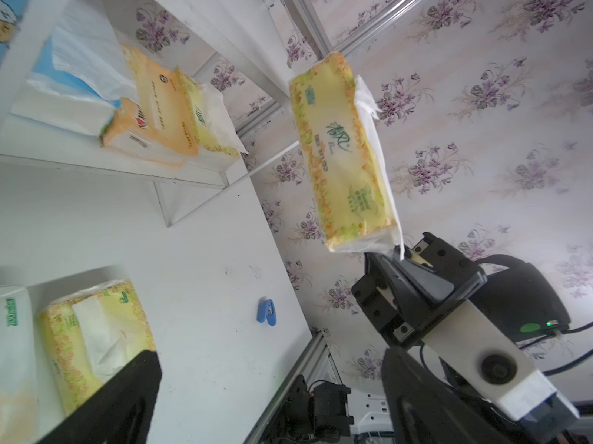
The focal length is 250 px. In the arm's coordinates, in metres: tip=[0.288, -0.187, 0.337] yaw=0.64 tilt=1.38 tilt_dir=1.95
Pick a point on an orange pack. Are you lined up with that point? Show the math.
Orange pack: pixel (149, 126)
Going straight down, the gripper lands at: (5, 427)
Error right in the image: about -0.060 m, after correcting for the viewing angle (in raw pixels, the point is right of the landing spot)
Error up in the image: about 0.224 m
Image right, in the arm's axes = (cos(yaw), sin(yaw)) = (cos(0.64), sin(0.64)) = (0.802, 0.597)
Image up, in the arm's axes = (-sin(yaw), cos(yaw)) = (-0.597, 0.802)
Move = error right * image right + error up * image up = -0.060 * (0.802, 0.597) + 0.224 * (-0.597, 0.802) = (-0.182, 0.144) m
New position = tip + move = (0.288, -0.187) + (-0.182, 0.144) = (0.106, -0.043) m
Distance to move = sqrt((-0.182)^2 + 0.144^2) = 0.232 m
Lined up (within 0.02 m)? 0.232 >= 0.02, so no
